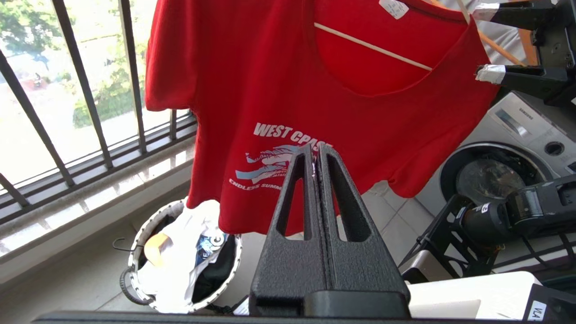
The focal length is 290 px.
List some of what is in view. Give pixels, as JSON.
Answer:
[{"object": "laundry basket", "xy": [135, 251]}]

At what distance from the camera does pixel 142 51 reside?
85.1cm
